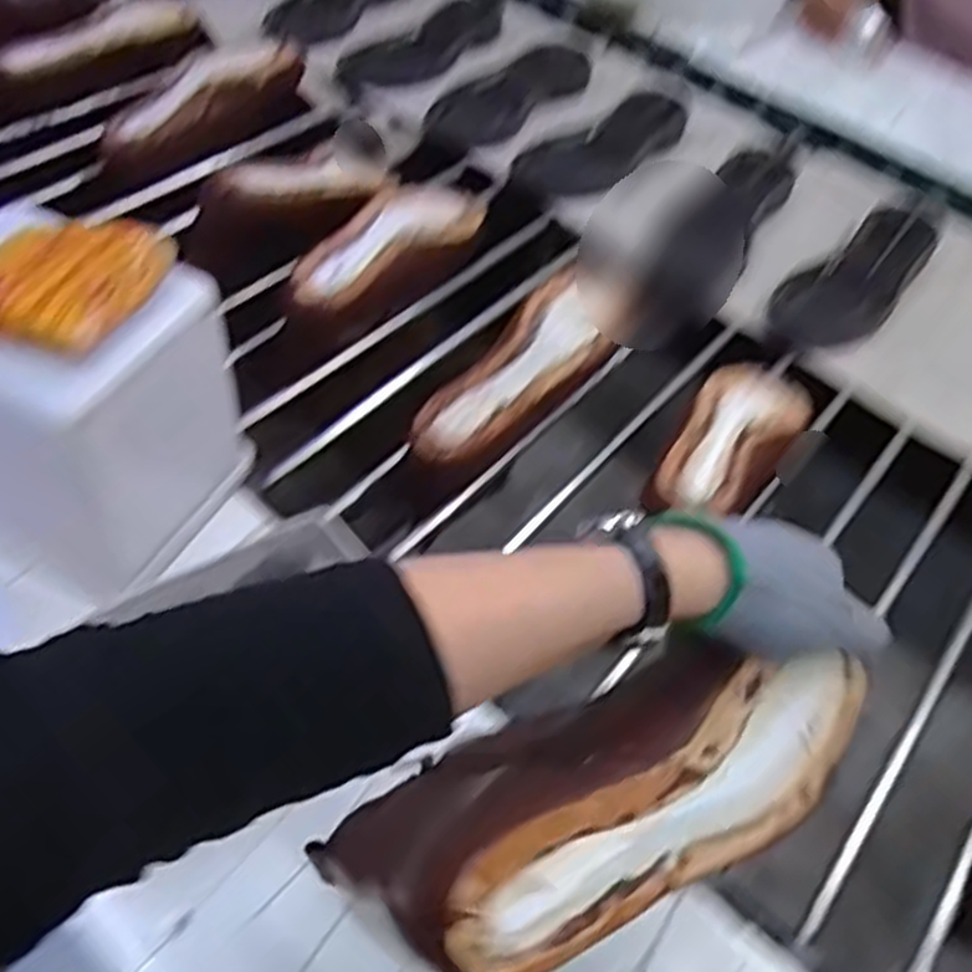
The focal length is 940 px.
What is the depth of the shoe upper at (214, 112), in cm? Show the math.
Endpoints: (99, 149), (304, 60)
True size ≈ 23.2 cm
Apparent size = √((304 − 99)² + (149 − 60)²) = 223 px
Distance from the camera = focal length × true size ÷ apparent size = 940 × 23.2 ÷ 223 = 97.8 cm
